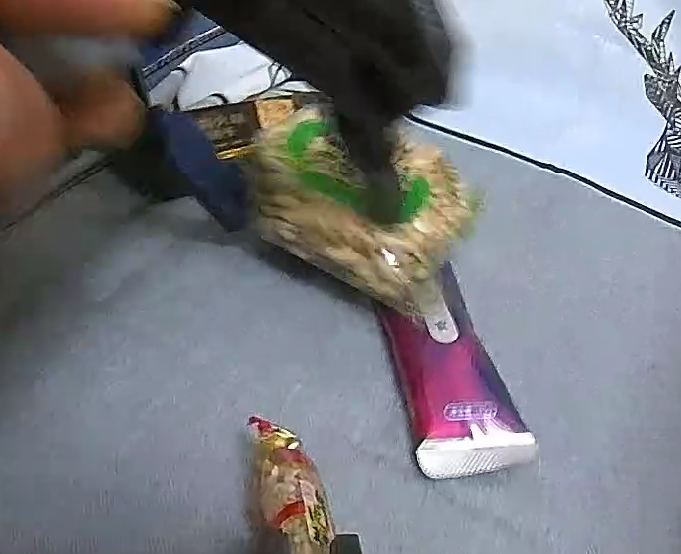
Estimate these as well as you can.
Question: Estimate depth: the pink pack at x=457, y=398.
Options: 0.225 m | 0.489 m | 1.061 m | 2.304 m
Answer: 0.225 m

Question: What's the 3D distance the grey cloth at x=24, y=467 to the pink pack at x=457, y=398?
Options: 0.065 m | 0.132 m
Answer: 0.132 m

Question: whats closer to the camera the spot at x=124, y=439 or the spot at x=339, y=191
Options: the spot at x=124, y=439 | the spot at x=339, y=191
Answer: the spot at x=124, y=439

Question: which one closer to camera, the spot at x=571, y=457 or the spot at x=621, y=33?
Options: the spot at x=621, y=33 | the spot at x=571, y=457
Answer: the spot at x=571, y=457

Question: Nearer to camera: the spot at x=102, y=519, or the spot at x=675, y=356?
Options: the spot at x=102, y=519 | the spot at x=675, y=356
Answer: the spot at x=102, y=519

Question: Work out how far the grey cloth at x=24, y=467 is from the camera's viewpoint.
Options: 0.088 m | 0.041 m | 0.191 m | 0.019 m
Answer: 0.191 m

Question: distance from camera to the spot at x=102, y=423?
Options: 0.210 m | 0.456 m
Answer: 0.210 m

